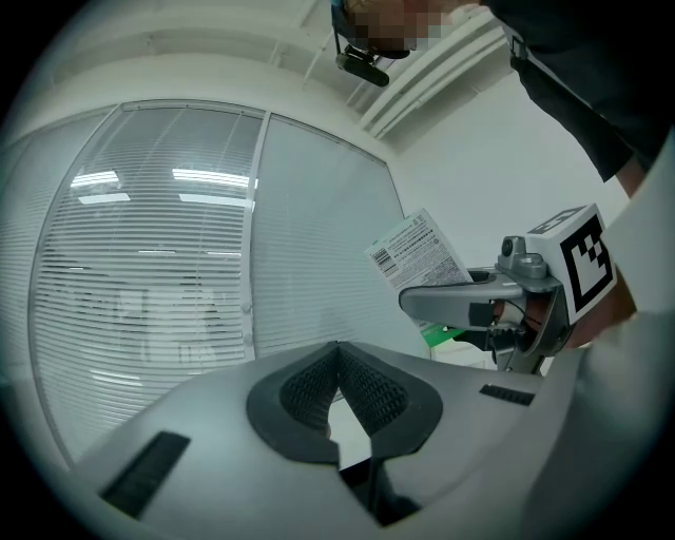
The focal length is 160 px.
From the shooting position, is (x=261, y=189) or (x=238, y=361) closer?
(x=238, y=361)

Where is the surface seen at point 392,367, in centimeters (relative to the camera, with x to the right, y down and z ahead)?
(2.8, 5.0, 7.1)

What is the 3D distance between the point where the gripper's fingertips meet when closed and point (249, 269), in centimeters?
54.7

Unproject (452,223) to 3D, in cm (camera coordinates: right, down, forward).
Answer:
(83.3, -33.3, 97.9)

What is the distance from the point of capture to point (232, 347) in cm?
45.3

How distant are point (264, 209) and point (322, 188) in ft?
1.190

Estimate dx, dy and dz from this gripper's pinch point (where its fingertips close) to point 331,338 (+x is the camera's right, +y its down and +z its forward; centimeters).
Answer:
(-3.3, 24.2, 53.7)

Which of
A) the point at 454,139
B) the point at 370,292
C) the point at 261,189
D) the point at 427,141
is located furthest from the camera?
the point at 427,141

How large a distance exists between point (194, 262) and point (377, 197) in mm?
1128

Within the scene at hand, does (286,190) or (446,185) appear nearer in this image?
(286,190)

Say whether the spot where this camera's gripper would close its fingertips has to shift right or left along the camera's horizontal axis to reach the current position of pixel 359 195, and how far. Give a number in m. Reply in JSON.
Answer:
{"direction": "right", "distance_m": 0.134}

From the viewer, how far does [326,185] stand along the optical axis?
2.815 feet

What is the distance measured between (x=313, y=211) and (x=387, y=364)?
782 mm

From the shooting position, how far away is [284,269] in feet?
2.036

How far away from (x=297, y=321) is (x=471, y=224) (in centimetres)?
122.2

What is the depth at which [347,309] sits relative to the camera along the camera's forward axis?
72.3cm

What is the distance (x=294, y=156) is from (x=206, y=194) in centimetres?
53.4

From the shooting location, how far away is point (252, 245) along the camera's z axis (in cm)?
57.7

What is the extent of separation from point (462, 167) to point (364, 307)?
130.0cm

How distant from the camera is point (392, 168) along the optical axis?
1343 millimetres

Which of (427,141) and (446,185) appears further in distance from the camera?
(427,141)

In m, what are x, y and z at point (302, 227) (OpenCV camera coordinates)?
(-0.162, -0.193, 0.710)

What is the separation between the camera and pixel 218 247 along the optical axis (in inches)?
19.99

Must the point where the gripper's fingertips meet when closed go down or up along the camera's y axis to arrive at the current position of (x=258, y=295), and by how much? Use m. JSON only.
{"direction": "down", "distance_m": 0.045}

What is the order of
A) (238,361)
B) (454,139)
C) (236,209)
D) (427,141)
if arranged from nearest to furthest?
(238,361) → (236,209) → (454,139) → (427,141)

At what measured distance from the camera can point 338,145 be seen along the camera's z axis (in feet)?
3.408

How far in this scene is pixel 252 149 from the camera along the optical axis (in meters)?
0.669
